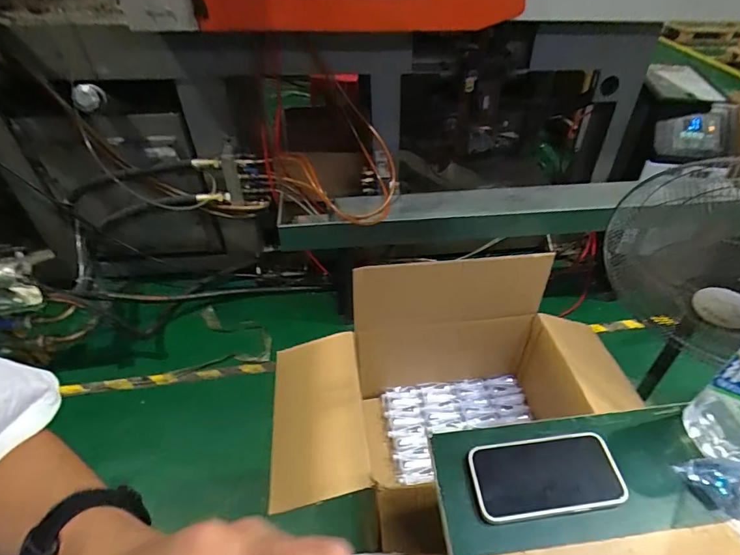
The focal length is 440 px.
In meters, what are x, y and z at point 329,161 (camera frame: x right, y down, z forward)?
(-0.153, -0.452, 1.733)

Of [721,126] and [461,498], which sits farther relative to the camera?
[721,126]

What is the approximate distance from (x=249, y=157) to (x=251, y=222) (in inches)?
12.14

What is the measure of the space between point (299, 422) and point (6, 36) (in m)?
1.274

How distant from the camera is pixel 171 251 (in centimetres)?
166.1

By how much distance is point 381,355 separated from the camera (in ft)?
3.120

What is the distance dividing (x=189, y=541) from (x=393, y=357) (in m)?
0.775

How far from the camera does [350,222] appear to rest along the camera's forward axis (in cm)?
136.4

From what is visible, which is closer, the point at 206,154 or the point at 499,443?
the point at 499,443

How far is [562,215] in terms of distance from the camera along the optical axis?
1.359 m

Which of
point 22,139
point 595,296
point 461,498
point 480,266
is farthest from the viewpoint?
point 595,296

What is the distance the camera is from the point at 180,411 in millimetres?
1438

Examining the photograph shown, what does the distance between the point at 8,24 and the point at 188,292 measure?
0.907 metres

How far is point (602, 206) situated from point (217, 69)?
1190 millimetres

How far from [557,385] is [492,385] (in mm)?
205

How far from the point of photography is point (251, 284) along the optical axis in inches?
69.74

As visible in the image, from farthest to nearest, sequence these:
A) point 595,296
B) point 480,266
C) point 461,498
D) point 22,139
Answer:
point 595,296 > point 22,139 > point 480,266 > point 461,498

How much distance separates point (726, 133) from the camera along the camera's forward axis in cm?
140.8

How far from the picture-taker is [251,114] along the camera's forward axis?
4.499 feet

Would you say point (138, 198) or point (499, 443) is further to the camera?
point (138, 198)

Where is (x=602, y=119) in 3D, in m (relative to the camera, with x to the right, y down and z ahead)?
(0.988, -0.671, 1.790)

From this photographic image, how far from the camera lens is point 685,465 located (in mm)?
475

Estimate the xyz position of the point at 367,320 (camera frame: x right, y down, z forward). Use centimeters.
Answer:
(-0.2, 8.7, 88.4)
